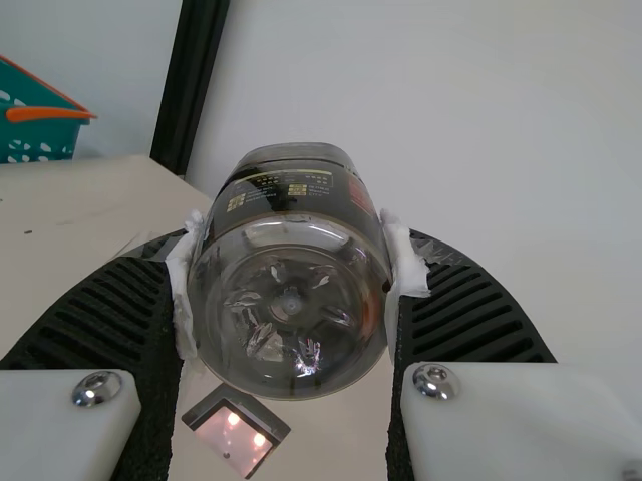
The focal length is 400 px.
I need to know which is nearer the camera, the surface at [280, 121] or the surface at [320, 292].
The surface at [320, 292]
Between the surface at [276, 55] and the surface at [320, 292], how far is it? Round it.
47cm
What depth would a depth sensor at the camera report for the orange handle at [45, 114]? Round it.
44cm
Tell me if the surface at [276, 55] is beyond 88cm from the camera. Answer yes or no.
No
